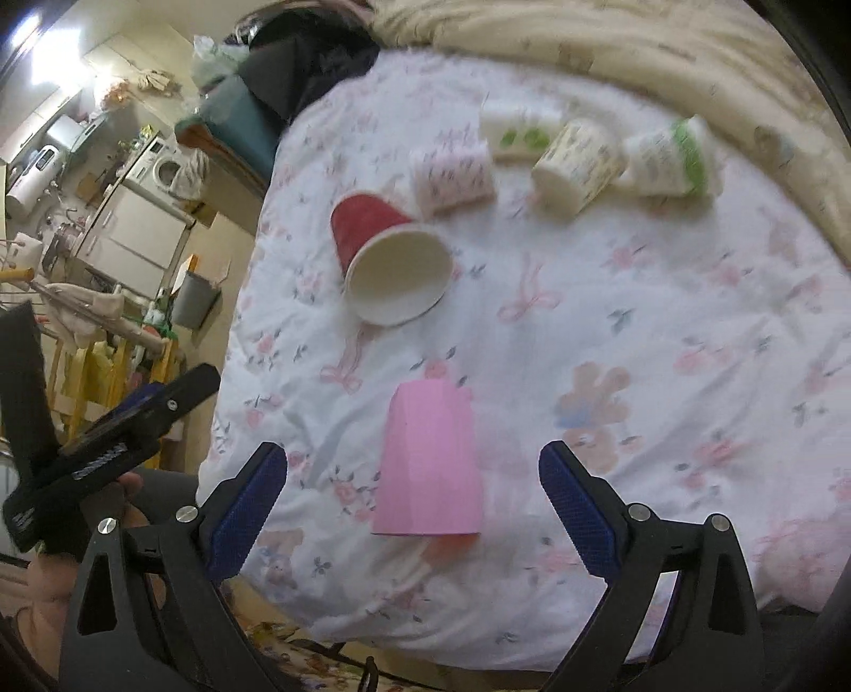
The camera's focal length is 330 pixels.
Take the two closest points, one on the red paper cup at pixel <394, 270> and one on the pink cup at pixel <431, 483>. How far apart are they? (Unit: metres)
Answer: 0.07 meters.
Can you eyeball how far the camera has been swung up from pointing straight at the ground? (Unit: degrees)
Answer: 34°.
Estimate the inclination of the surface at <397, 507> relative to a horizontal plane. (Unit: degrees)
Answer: 26°.
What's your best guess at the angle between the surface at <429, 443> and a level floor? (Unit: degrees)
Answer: 31°.
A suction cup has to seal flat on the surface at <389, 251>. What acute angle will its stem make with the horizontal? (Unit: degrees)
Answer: 11°.
